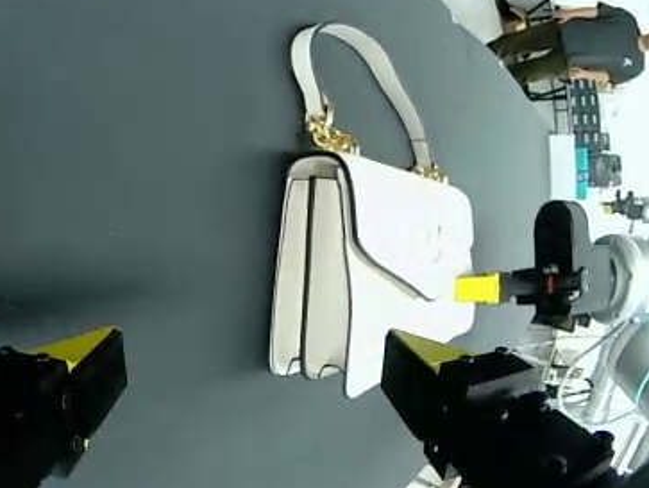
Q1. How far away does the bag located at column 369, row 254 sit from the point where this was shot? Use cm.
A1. 20.5 centimeters.

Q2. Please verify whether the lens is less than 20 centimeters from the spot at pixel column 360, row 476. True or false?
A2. False.

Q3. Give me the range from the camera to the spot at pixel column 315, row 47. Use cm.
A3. 24.3 centimeters.

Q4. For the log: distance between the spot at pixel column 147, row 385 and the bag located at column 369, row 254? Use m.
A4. 0.138 meters.

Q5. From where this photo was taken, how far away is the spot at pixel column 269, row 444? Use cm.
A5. 25.1 centimeters.

